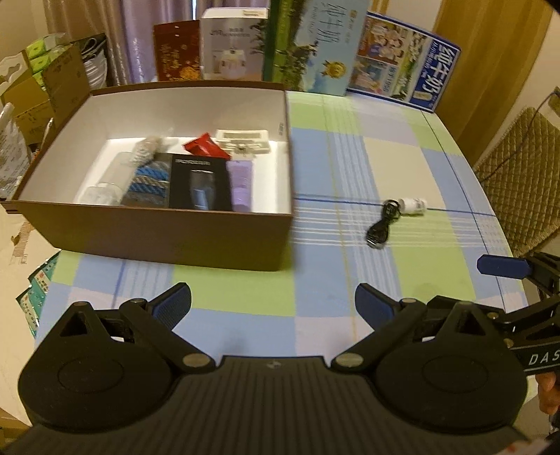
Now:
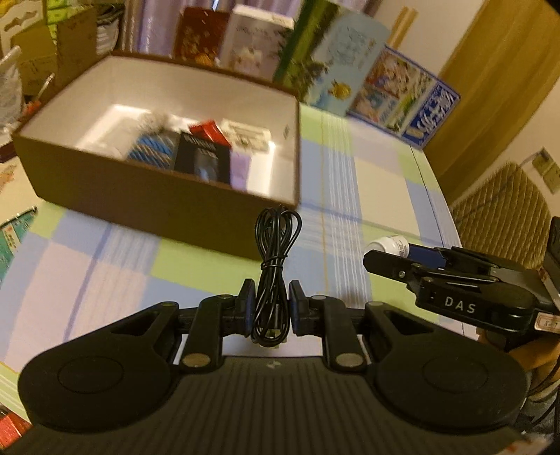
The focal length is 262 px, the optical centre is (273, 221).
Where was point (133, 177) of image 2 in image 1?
[127, 219]
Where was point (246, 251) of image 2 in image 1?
[260, 265]
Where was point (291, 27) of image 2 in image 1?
[265, 17]
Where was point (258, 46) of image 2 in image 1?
[237, 45]
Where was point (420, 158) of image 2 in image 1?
[434, 122]
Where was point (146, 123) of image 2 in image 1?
[139, 153]
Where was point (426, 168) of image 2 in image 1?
[442, 131]
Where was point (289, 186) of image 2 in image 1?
[287, 191]
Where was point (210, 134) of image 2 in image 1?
[205, 149]
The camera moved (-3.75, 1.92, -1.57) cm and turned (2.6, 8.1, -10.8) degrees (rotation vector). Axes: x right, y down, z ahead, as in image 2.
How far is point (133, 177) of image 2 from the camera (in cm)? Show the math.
Match in image 1: (127, 219)
Lens distortion: too large to triangulate
Estimated depth ≈ 21.8 cm
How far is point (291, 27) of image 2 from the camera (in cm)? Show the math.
Match in image 1: (265, 17)
Lens distortion: too large to triangulate
Estimated depth ≈ 44.5 cm
